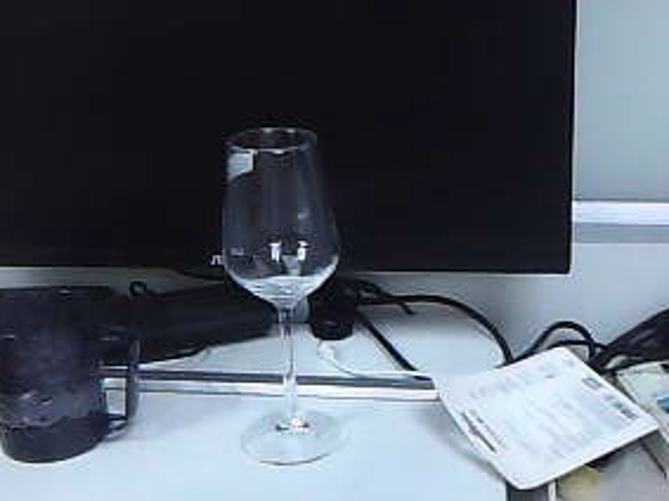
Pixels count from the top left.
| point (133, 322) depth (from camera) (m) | 0.906 |
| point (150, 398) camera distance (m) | 0.856 |
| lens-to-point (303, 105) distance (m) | 0.802 |
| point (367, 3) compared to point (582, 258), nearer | point (367, 3) |
